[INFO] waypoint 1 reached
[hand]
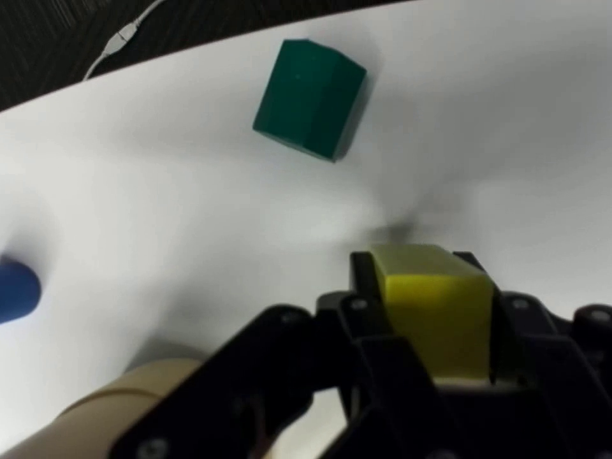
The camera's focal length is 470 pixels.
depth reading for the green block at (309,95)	19 centimeters
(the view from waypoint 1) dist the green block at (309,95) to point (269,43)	5 centimeters
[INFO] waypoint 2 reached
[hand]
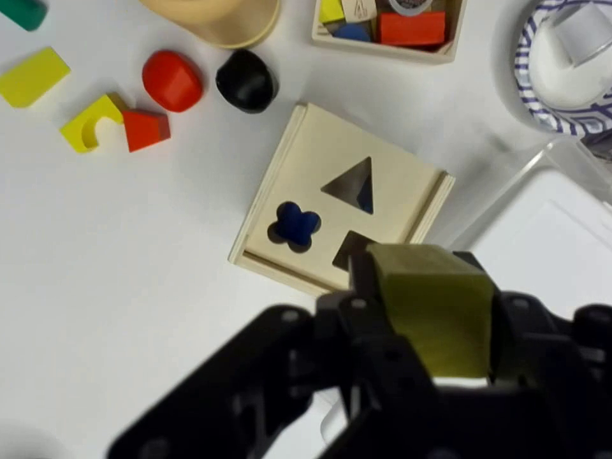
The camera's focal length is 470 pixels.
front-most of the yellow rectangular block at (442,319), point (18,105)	the yellow rectangular block at (442,319)
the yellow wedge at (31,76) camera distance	47 centimeters
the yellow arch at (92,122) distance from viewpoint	47 centimeters
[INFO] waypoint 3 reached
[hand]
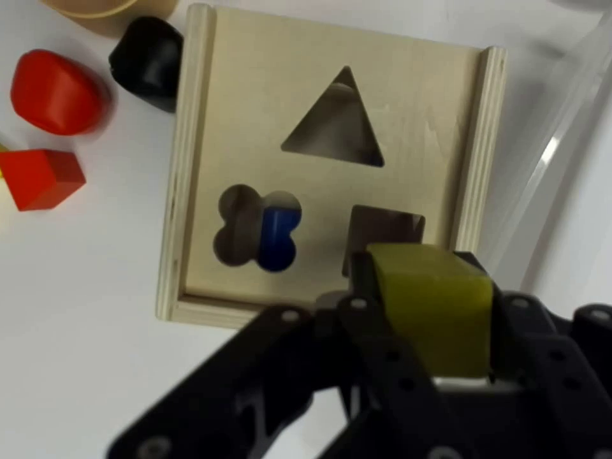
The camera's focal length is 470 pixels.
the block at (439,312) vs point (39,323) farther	point (39,323)
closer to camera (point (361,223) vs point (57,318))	point (361,223)
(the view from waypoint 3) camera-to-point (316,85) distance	21 centimeters
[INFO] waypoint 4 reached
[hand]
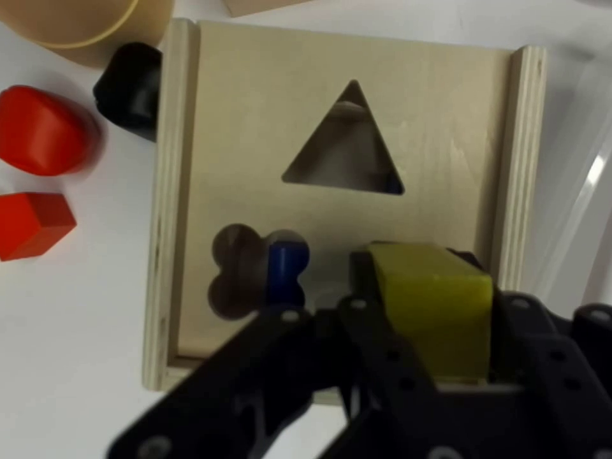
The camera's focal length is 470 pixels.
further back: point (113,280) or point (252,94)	point (113,280)
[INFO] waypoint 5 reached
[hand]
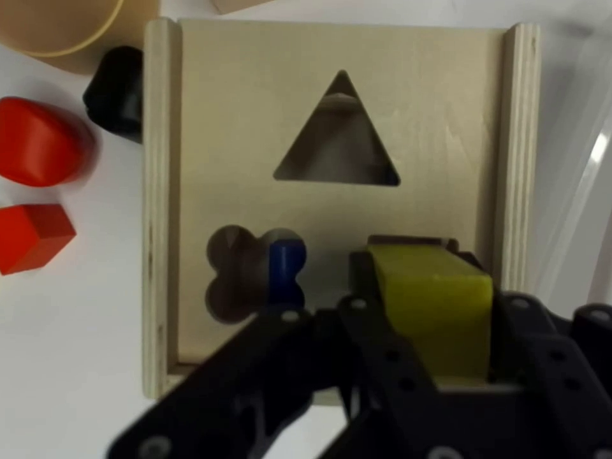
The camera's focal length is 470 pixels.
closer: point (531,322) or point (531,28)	point (531,322)
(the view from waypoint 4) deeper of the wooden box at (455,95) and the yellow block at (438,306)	the wooden box
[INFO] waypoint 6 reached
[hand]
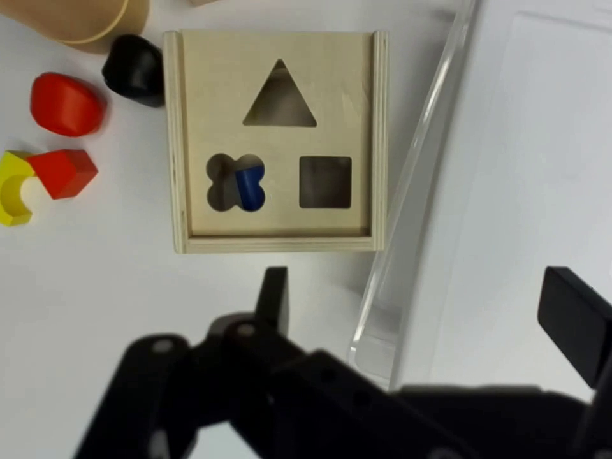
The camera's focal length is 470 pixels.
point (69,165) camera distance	40 centimeters
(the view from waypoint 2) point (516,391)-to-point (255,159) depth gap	41 centimeters
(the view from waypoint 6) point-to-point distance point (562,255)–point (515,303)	5 centimeters
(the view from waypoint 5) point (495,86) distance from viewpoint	17 centimeters
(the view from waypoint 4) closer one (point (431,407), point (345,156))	point (431,407)
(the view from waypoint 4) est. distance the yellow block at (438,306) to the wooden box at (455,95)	9 centimeters
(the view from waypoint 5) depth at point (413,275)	13 centimeters
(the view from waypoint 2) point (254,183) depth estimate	51 centimeters
